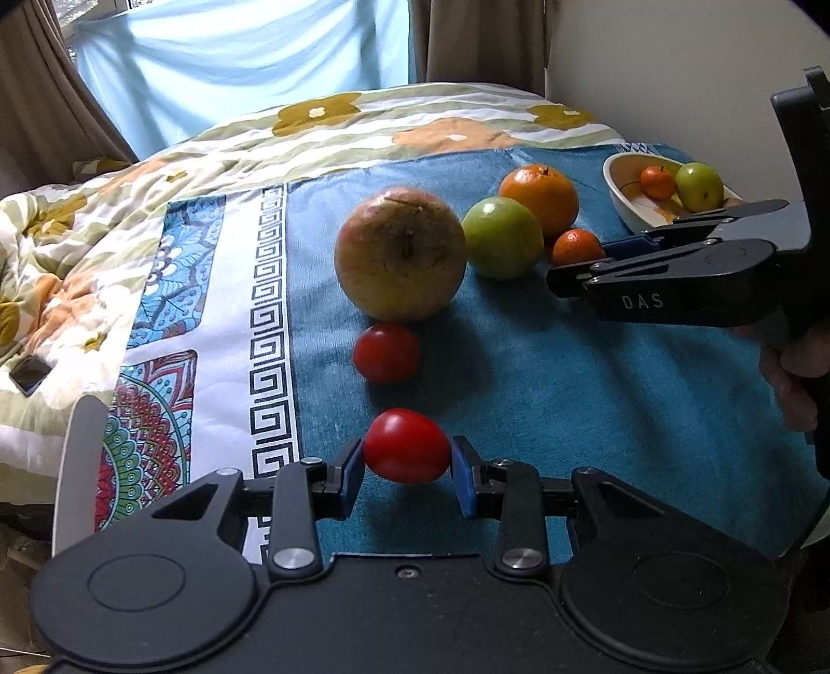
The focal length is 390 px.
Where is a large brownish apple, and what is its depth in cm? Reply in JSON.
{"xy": [399, 251], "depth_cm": 18.5}
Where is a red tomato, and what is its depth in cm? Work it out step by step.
Position in the image: (404, 445)
Endpoints: (395, 481), (420, 414)
Apparent size = √((420 - 395)² + (481 - 414)²) = 72 px
Real size ≈ 2.7 cm
Depth = focal length · real size / apparent size = 390 · 2.7 / 72 = 14.6 cm
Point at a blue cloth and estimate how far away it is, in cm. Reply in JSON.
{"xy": [171, 69], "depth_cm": 94.4}
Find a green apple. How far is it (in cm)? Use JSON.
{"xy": [506, 242], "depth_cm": 21.6}
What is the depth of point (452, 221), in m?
0.193
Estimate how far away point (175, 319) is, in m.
0.240
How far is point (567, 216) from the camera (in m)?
0.251
